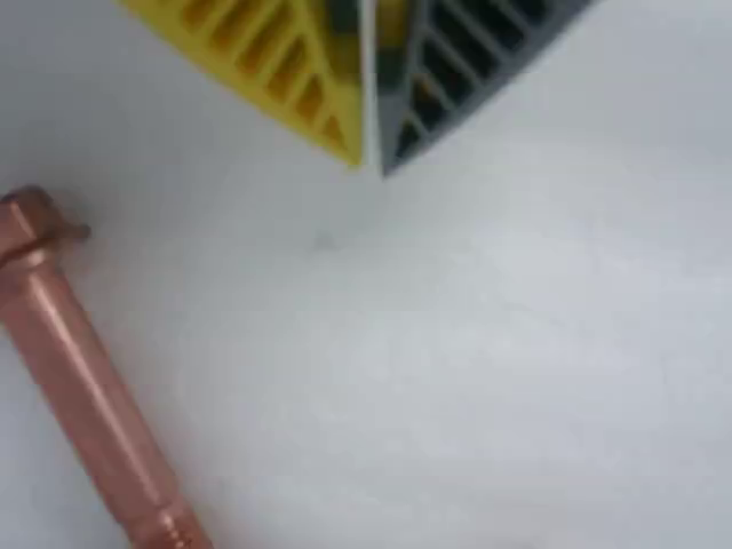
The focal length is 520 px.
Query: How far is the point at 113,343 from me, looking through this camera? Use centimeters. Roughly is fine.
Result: 17 centimeters
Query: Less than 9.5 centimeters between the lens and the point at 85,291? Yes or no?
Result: no
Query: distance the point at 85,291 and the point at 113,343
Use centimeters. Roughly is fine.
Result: 2 centimeters
